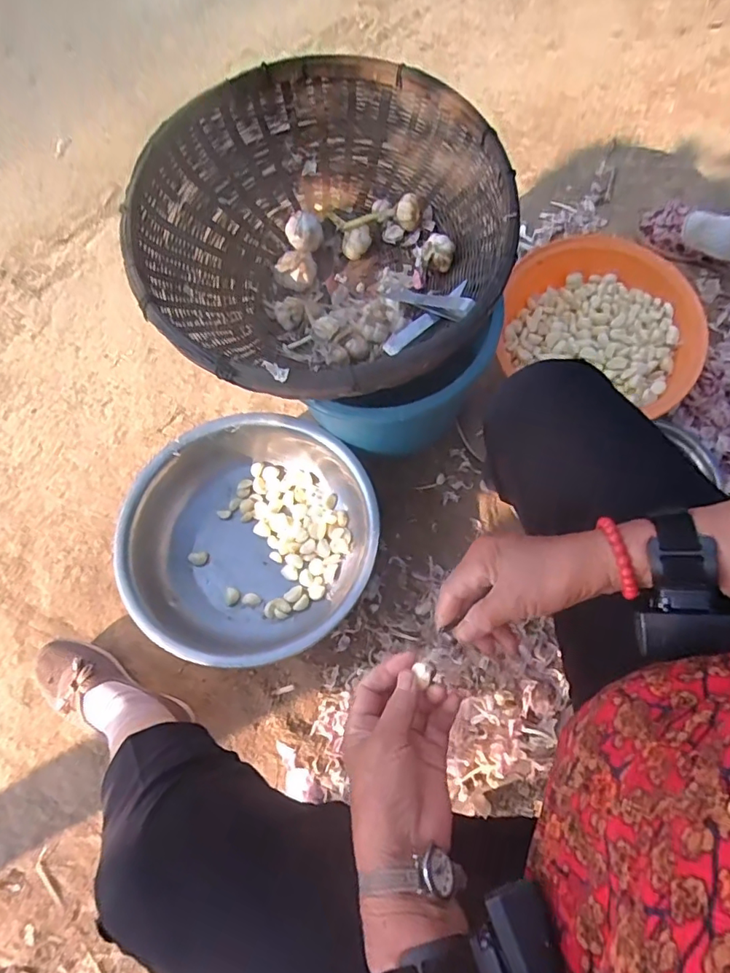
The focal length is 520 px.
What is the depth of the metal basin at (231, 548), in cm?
79.1
